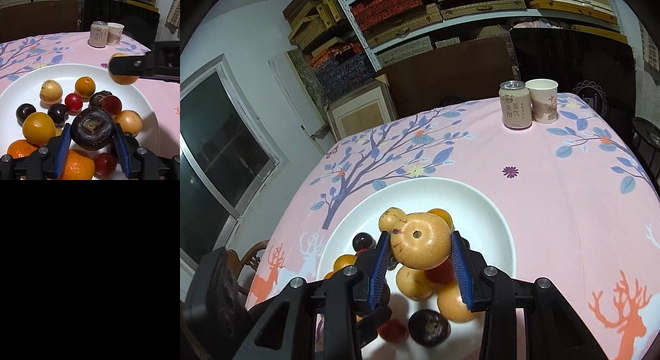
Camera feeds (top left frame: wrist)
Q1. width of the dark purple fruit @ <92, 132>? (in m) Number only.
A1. 0.038

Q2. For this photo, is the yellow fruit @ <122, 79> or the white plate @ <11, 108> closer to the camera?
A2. yellow fruit

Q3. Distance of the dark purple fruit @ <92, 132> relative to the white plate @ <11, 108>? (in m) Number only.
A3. 0.153

